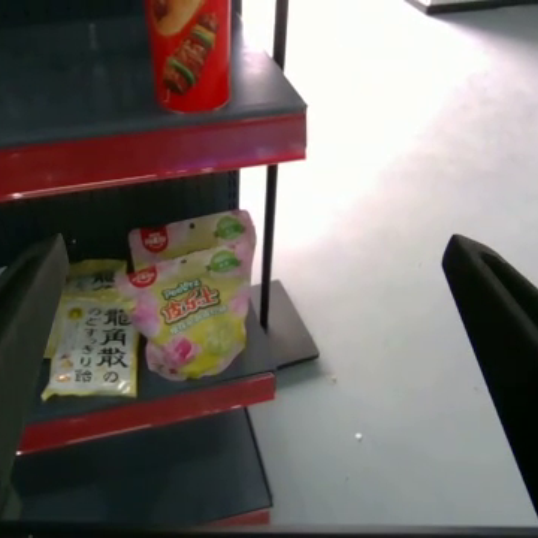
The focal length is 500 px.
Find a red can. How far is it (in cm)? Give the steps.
Pixel: (187, 53)
Opposite edges: (151, 56), (229, 56)
Size in pixels = 229 - 151 = 78 px
Physical size ≈ 6.3 cm
Depth = focal length * physical size / size in pixels = 500 * 6.3 / 78 = 40.4 cm
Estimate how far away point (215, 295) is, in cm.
64.9
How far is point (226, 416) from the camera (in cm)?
110.1
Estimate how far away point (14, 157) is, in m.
0.387
